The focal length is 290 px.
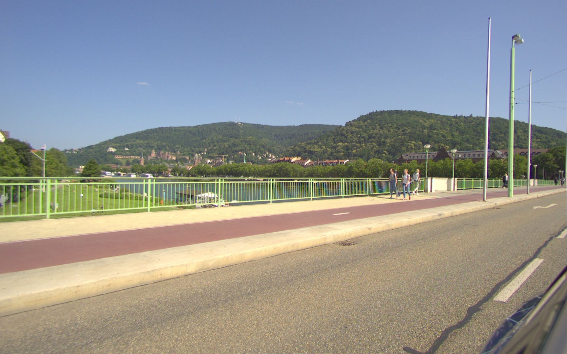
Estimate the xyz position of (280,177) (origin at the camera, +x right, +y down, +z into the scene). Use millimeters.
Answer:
(46, 167, 12532)

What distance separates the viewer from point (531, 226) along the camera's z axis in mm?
9022

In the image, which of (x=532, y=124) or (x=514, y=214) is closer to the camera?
(x=514, y=214)

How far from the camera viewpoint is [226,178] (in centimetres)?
1087

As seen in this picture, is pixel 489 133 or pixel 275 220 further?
pixel 489 133

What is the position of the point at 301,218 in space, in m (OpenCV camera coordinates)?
(0.62, 1.26, 8.51)

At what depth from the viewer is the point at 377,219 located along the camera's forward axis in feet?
28.2

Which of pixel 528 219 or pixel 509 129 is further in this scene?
pixel 509 129

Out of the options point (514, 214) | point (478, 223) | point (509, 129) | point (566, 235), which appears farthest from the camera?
point (509, 129)

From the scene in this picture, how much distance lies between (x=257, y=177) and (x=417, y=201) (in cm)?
838

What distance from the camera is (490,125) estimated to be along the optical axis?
16.2 metres

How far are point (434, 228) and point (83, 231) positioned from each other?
8901mm

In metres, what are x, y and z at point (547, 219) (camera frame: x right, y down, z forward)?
(9.67, 1.59, 10.60)

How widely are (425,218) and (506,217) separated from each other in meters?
3.84

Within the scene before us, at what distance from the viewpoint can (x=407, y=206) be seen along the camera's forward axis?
489 inches

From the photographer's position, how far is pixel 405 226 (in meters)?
8.75

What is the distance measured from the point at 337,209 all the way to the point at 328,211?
0.73m

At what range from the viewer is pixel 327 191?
1459 centimetres

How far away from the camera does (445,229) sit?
8.32 meters

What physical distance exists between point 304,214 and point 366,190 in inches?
345

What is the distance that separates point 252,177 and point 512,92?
1993cm

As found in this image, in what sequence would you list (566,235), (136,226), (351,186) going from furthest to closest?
(351,186)
(566,235)
(136,226)

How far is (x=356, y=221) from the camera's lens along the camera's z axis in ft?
27.5
